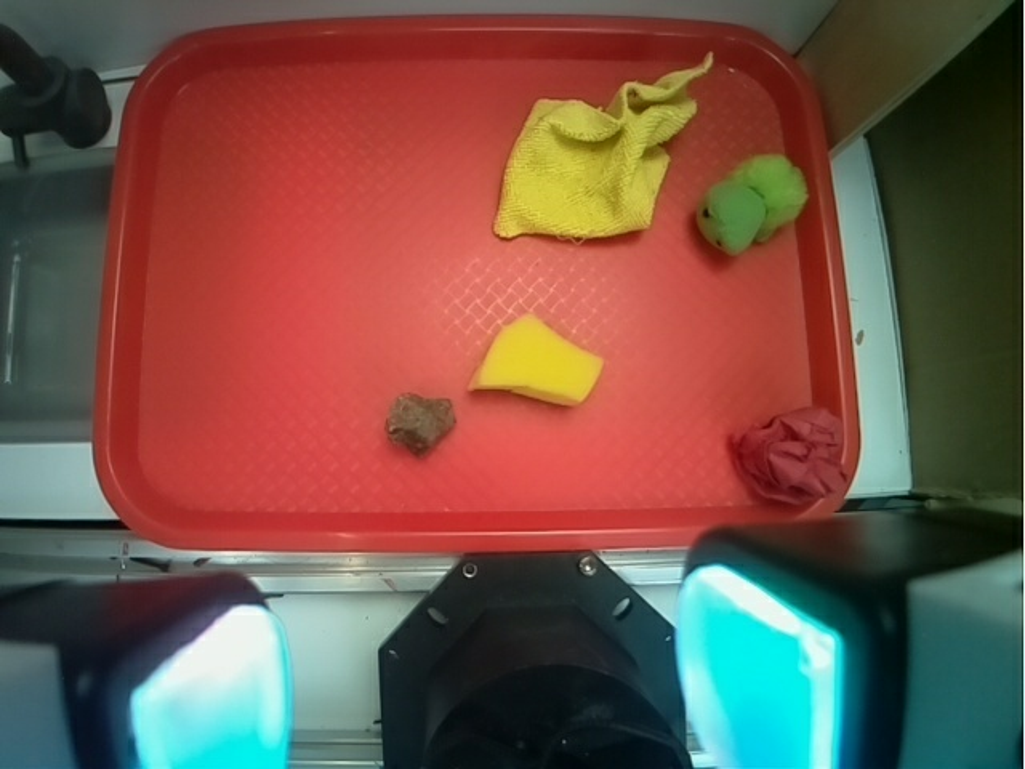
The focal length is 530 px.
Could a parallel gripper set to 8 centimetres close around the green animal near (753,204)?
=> yep
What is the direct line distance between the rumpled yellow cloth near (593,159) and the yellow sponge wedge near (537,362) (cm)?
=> 11.9 centimetres
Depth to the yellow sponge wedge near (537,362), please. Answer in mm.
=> 265 millimetres
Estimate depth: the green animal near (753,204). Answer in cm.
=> 27.2 centimetres
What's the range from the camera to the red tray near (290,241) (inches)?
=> 11.6 inches
